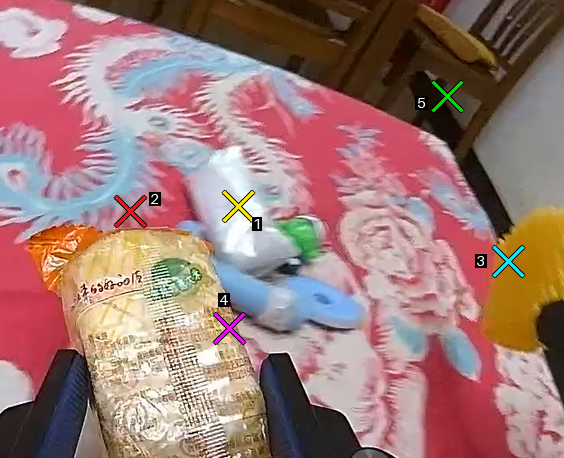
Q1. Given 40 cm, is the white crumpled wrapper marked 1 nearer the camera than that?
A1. yes

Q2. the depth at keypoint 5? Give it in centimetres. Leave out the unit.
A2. 204.6

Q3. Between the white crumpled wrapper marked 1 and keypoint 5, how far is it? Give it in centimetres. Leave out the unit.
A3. 202.7

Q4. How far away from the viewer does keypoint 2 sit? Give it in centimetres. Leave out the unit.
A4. 24.3

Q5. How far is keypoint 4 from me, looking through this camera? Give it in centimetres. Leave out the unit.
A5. 12.1

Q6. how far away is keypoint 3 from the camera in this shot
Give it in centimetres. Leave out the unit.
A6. 20.9

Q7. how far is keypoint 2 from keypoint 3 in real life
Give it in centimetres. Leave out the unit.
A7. 18.1

